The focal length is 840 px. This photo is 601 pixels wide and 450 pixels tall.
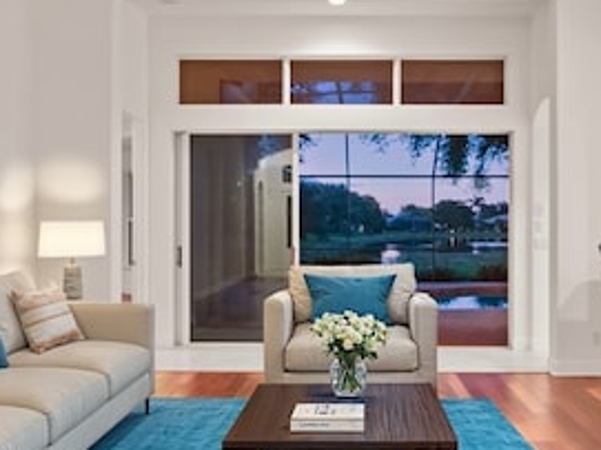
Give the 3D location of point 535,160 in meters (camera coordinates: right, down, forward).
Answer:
(2.06, -0.56, 7.17)

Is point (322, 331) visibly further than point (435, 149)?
No

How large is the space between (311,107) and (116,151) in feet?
6.29

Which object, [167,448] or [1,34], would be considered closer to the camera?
[167,448]

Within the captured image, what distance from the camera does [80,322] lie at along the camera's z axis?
5.17m

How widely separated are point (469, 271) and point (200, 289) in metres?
2.45

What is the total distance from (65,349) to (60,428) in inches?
41.7

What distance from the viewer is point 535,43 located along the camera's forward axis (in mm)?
6991

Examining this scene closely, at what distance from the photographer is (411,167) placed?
7627 mm

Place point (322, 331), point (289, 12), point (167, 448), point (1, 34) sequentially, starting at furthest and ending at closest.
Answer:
point (289, 12), point (1, 34), point (167, 448), point (322, 331)

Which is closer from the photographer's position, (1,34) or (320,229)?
(1,34)

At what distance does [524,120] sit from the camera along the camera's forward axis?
7.28 metres

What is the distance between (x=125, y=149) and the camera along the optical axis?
7133 mm

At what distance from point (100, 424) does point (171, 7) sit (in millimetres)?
3714

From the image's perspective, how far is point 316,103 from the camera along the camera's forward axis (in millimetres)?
7514

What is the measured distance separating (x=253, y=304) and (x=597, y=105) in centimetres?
352

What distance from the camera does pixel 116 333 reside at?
16.9 feet

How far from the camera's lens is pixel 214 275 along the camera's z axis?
25.4 feet

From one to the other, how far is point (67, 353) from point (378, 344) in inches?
69.6

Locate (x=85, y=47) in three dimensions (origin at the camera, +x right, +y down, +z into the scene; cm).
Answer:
(-158, -132, 623)

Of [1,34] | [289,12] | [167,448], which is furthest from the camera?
[289,12]

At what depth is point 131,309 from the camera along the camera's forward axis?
5.18 m

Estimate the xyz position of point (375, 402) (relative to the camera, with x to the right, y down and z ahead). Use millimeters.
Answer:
(340, 779, 3774)
